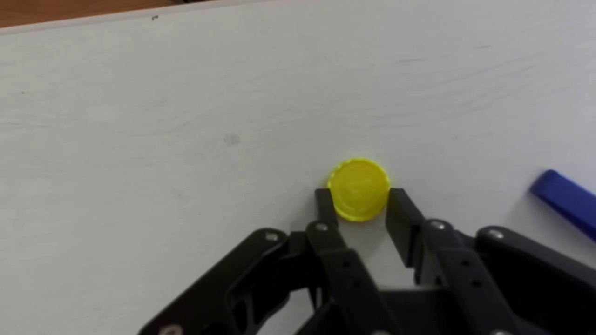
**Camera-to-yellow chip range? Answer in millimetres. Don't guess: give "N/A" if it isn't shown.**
About 168 millimetres.

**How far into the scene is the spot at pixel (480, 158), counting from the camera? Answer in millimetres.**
About 173 millimetres.

